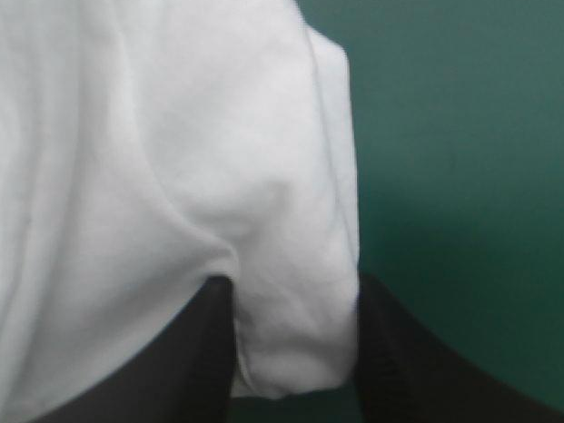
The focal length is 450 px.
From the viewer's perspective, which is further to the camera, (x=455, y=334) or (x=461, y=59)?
(x=455, y=334)

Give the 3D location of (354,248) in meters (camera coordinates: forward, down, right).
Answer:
(0.113, 0.009, 0.018)

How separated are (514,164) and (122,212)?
0.093 meters

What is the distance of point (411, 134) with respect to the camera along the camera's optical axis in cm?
10.5

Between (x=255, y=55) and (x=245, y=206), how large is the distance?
0.033 meters

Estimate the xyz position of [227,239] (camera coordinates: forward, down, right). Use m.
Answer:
(0.107, 0.007, -0.013)

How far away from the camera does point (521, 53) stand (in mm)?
97

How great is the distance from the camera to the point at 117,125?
4.03 inches

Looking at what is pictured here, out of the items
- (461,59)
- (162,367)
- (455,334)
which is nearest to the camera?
(162,367)

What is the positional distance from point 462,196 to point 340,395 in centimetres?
6.5

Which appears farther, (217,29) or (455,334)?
(455,334)

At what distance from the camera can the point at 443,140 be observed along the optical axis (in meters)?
0.105

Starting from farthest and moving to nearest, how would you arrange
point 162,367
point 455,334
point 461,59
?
point 455,334 → point 461,59 → point 162,367

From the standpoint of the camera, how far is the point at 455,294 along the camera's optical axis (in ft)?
0.389

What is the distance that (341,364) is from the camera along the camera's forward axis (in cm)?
11.3

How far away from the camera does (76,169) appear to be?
0.106 meters

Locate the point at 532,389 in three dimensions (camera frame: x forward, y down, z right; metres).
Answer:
(0.126, 0.049, 0.069)

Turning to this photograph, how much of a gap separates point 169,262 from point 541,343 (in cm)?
10.0

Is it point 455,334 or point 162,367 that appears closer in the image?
point 162,367

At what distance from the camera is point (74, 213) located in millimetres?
109

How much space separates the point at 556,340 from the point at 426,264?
42 mm

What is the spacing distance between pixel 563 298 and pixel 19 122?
14.1 centimetres

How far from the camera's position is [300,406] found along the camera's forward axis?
130 millimetres
